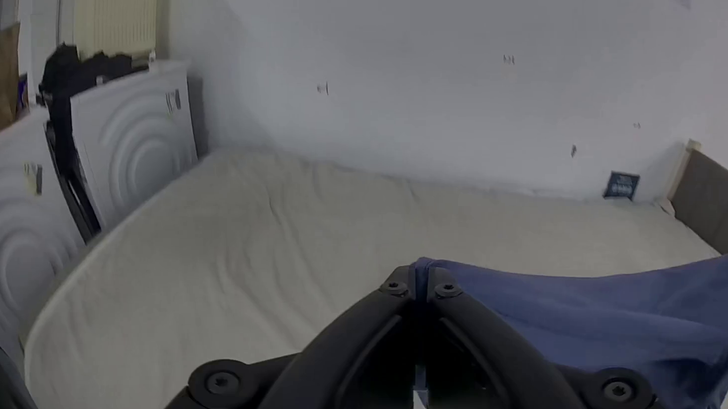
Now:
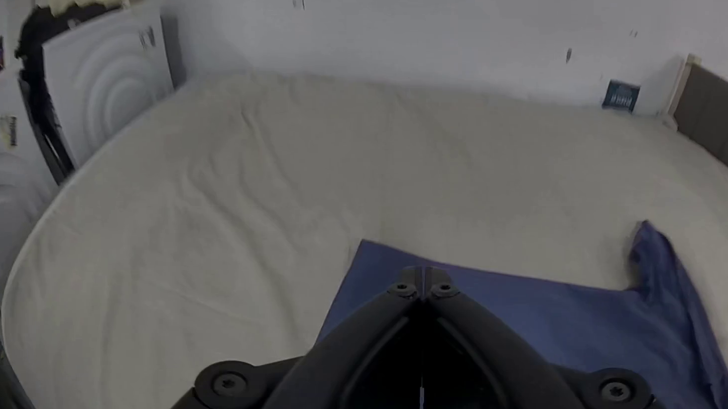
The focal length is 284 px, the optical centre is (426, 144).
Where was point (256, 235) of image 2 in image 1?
[292, 332]
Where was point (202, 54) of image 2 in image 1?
[226, 120]
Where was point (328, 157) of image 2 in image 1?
[351, 261]
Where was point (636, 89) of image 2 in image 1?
[635, 178]
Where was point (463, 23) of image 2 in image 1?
[476, 123]
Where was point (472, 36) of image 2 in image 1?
[483, 135]
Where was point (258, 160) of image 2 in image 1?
[288, 258]
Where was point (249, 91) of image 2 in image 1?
[274, 174]
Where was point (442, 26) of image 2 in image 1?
[456, 125]
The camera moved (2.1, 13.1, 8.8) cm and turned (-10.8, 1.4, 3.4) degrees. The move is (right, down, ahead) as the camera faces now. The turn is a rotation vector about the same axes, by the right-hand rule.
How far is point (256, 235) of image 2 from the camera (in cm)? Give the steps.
Same point in image 1: (292, 332)
Lens distortion: too large to triangulate
Estimated depth ≈ 34.8 cm
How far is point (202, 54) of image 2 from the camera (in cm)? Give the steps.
Same point in image 1: (226, 120)
Lens distortion: too large to triangulate
Estimated depth ≈ 92.5 cm
